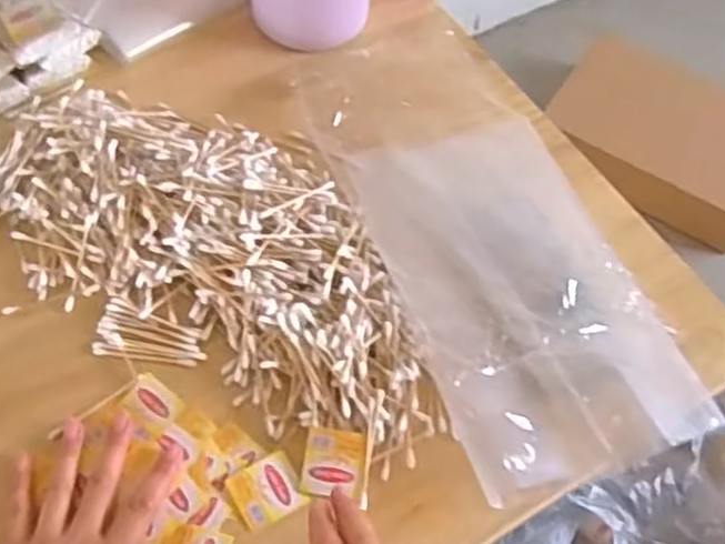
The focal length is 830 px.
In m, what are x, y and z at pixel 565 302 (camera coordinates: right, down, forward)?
(0.143, 0.022, 0.589)

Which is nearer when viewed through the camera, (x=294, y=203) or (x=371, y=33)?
(x=294, y=203)

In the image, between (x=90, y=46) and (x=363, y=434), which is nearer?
(x=363, y=434)

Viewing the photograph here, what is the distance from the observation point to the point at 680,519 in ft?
3.155

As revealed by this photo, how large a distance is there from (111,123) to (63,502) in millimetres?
287

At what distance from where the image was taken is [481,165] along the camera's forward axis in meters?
0.671

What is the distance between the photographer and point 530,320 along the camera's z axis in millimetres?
585

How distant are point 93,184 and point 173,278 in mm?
97

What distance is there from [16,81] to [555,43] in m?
0.972

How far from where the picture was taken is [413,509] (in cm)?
53.3

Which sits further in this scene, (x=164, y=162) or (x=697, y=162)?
(x=697, y=162)

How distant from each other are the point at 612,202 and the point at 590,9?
0.905 m

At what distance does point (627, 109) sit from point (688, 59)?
11.9 cm

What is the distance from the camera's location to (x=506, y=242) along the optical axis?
62.6 cm

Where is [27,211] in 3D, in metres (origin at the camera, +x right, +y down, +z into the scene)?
(-0.246, -0.044, 0.606)

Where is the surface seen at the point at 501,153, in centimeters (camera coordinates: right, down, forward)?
(11.3, -9.6, 67.8)

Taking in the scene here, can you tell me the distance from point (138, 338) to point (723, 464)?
75.8cm

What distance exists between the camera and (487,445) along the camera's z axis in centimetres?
54.2

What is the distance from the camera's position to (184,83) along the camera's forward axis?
2.319 ft

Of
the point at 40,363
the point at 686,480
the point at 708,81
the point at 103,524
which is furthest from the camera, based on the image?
the point at 708,81

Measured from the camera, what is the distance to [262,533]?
520 mm

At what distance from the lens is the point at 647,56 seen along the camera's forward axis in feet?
4.382

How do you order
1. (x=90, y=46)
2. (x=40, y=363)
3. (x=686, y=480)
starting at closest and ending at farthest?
(x=40, y=363), (x=90, y=46), (x=686, y=480)
